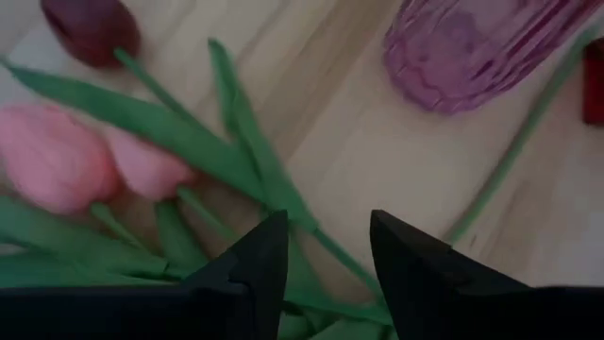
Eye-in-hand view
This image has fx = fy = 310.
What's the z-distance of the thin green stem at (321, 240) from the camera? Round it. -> The camera is 6 in from the thin green stem at (321, 240).
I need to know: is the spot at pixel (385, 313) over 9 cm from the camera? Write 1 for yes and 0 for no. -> 1
